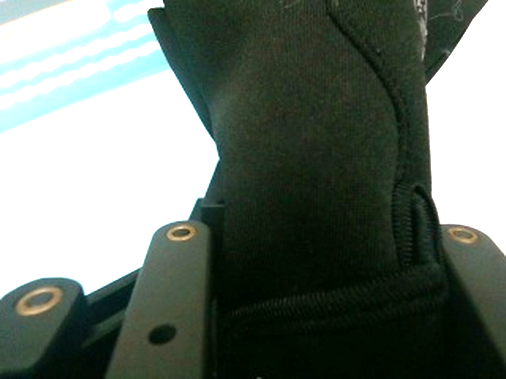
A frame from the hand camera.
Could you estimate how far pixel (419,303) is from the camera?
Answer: 0.063 m
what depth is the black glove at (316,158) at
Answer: 0.069 m
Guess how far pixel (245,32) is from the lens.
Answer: 0.079 m
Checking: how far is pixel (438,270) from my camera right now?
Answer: 0.065 m
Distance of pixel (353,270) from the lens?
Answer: 0.067 m
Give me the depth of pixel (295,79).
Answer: 0.072 m
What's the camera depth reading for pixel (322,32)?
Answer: 0.072 m
